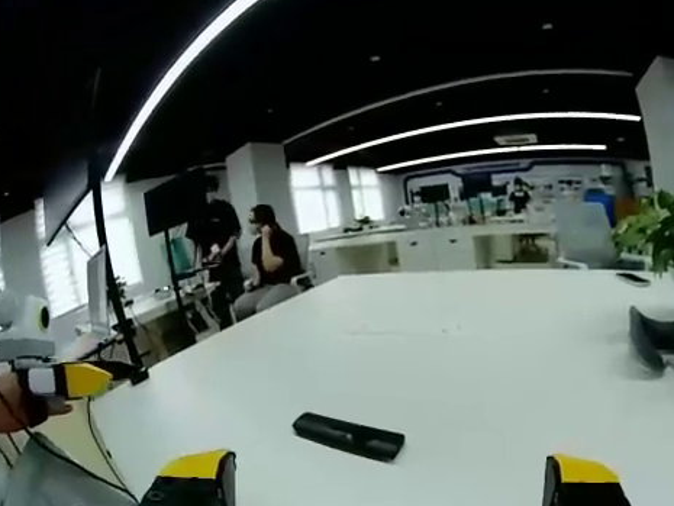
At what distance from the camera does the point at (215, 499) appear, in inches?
Estimated at 2.6 inches.
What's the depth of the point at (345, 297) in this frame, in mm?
Roughly 989 millimetres.
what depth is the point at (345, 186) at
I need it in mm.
4924 millimetres.
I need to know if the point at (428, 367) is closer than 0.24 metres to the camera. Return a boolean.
False
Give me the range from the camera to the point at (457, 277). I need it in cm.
Looks like 97.9 centimetres.
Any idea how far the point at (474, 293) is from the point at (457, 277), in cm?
approx 20.3 centimetres
